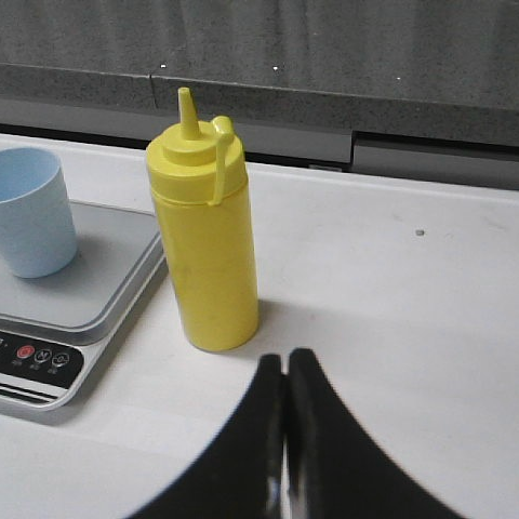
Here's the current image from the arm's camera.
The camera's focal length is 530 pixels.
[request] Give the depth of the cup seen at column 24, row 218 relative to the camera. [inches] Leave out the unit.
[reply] 14.9
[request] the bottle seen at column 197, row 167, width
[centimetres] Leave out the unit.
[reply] 5.8
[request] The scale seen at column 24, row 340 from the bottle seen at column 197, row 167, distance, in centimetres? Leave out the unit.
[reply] 20.4
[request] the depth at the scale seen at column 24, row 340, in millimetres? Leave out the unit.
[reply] 400
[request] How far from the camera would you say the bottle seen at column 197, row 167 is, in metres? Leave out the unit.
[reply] 0.311
